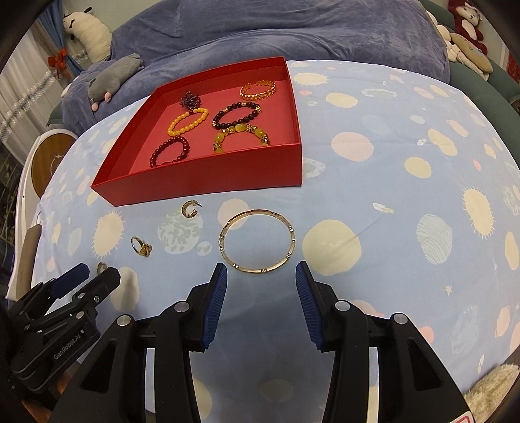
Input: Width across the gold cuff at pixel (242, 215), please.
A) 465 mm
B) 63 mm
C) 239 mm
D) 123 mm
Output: B)
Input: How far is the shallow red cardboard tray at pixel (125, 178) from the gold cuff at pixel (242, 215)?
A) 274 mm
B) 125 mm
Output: B)
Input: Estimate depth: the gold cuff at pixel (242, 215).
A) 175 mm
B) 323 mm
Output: A)
